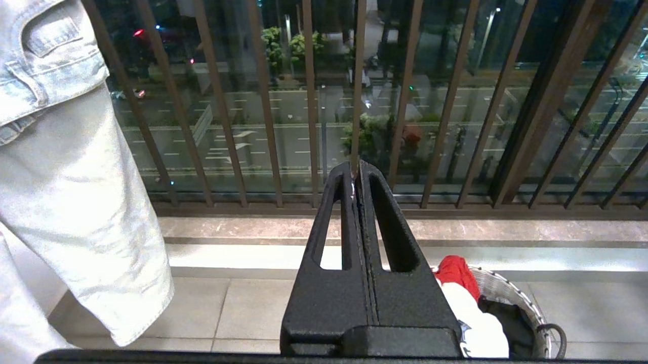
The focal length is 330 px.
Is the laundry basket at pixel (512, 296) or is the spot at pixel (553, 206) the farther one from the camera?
spot at pixel (553, 206)
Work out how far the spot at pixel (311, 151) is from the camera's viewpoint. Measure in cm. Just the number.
101.8
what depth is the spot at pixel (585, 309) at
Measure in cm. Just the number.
119.7
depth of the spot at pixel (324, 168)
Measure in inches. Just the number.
42.6
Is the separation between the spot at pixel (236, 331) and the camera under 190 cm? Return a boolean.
true
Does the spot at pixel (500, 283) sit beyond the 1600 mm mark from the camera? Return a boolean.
false
